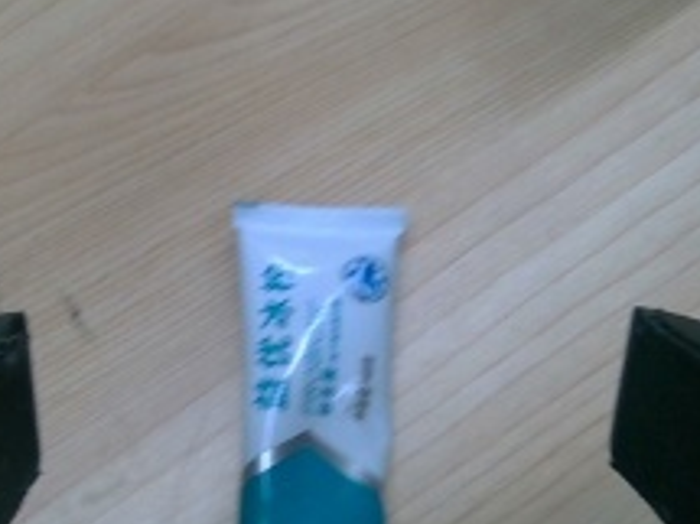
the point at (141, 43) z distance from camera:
8.9 inches
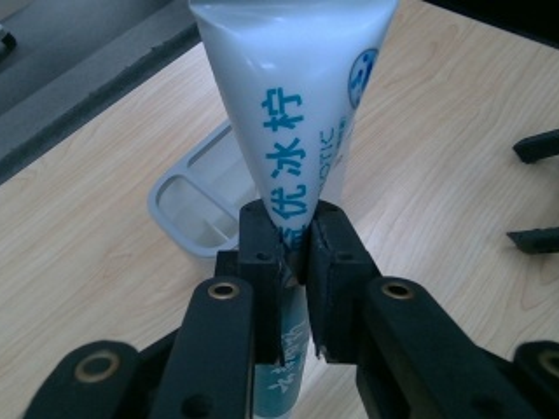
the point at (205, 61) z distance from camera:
18.9 inches
